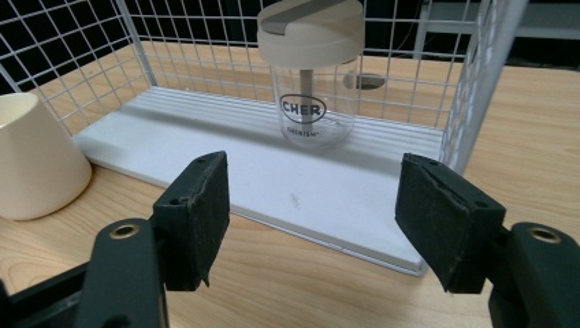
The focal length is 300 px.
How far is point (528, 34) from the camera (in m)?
1.545
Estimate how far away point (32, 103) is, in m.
0.252
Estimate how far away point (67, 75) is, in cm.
55.6
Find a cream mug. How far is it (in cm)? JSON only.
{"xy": [45, 167], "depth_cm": 25.7}
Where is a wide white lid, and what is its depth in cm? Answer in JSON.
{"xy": [311, 30], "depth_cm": 19.9}
